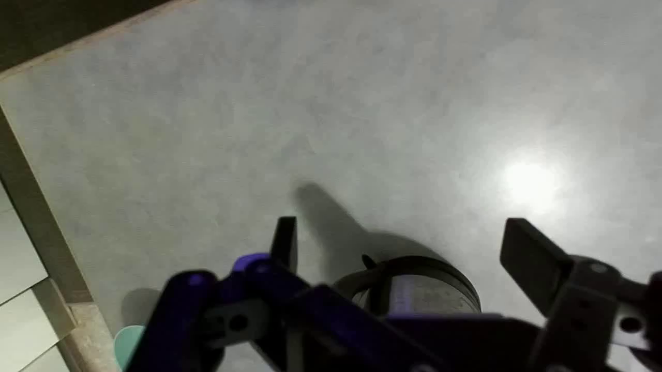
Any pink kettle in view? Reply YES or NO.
NO.
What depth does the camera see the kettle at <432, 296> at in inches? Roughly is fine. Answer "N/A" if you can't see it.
17 inches.
